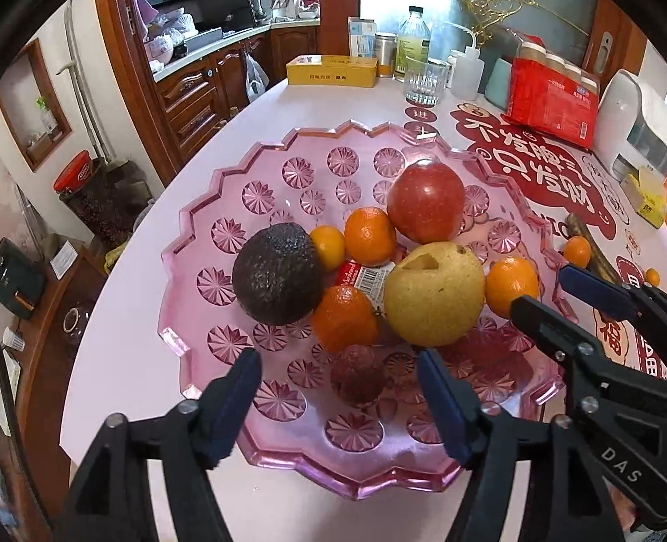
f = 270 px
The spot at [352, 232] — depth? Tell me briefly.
About 0.198 m from the camera.
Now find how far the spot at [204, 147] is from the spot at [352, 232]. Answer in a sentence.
I'd say 0.297 m.
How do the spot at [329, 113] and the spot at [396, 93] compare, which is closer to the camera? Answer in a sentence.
The spot at [329, 113] is closer to the camera.
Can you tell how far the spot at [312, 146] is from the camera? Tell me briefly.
Maybe 0.229 m.
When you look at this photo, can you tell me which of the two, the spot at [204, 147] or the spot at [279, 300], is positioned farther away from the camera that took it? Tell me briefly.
The spot at [204, 147], I'd say.
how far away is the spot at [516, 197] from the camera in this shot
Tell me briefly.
Around 0.184 m.
